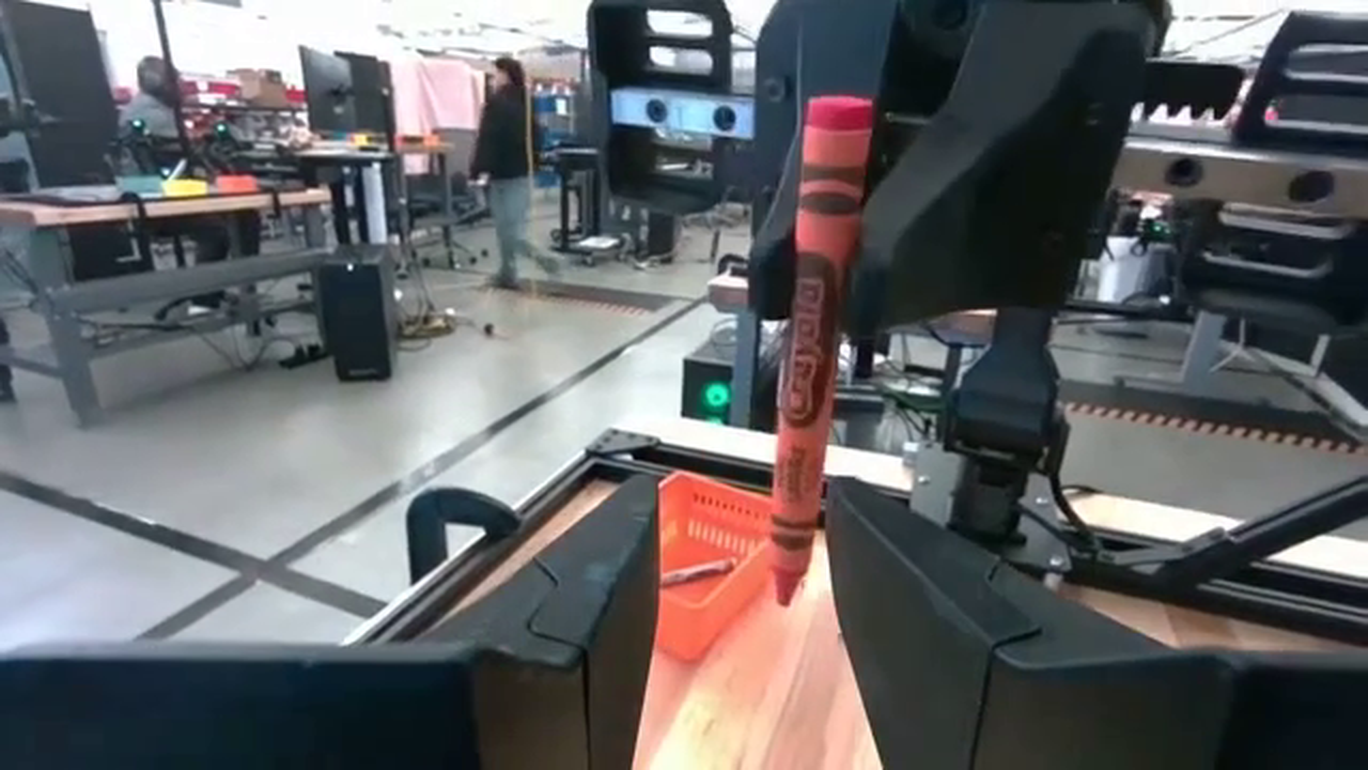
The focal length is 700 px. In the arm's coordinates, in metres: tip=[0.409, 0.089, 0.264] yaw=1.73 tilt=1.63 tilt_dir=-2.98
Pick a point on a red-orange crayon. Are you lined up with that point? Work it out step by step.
Red-orange crayon: pixel (802, 321)
Going straight down, the gripper lands at: (752, 511)
Gap right in the picture ≈ 0.005 m
Gap up in the picture ≈ 0.001 m
Picture right, in the arm's axes = (cos(yaw), sin(yaw)) = (cos(1.73), sin(1.73)) = (-0.159, 0.987)
Picture up, in the arm's axes = (-sin(yaw), cos(yaw)) = (-0.987, -0.159)
Move = gap right × picture right + gap up × picture up = 0.005 × (-0.159, 0.987) + 0.001 × (-0.987, -0.159) = (-0.002, 0.005) m
Goal = tip + move = (0.409, 0.089) + (-0.002, 0.005) = (0.407, 0.094) m
Distance to move = √((-0.002)² + 0.005²) = 0.005 m
Lined up (within 0.02 m)? 0.005 < 0.02, so yes
